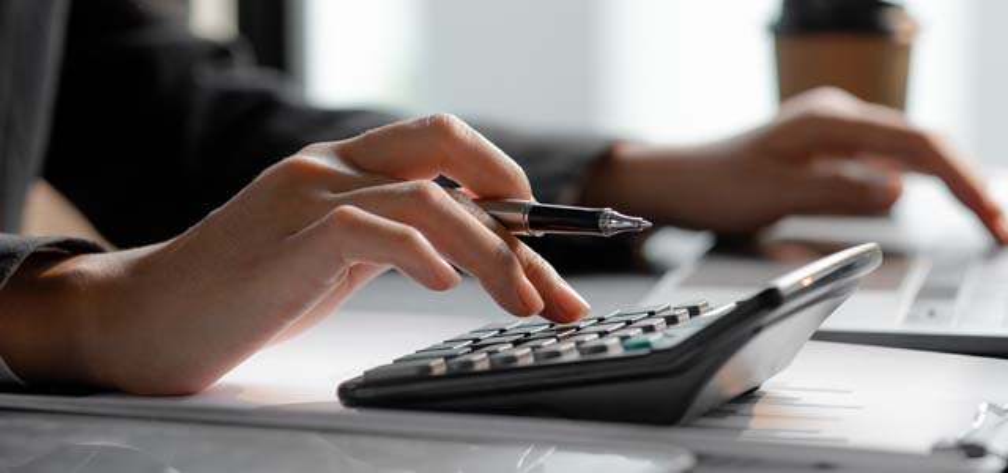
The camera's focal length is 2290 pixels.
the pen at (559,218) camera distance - 0.718m
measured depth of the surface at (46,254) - 0.776m
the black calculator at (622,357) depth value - 0.644m
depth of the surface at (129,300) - 0.727m
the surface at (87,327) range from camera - 0.730m
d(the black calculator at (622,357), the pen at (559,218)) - 0.086m
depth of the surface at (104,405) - 0.696m
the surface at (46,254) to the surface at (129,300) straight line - 0.063m
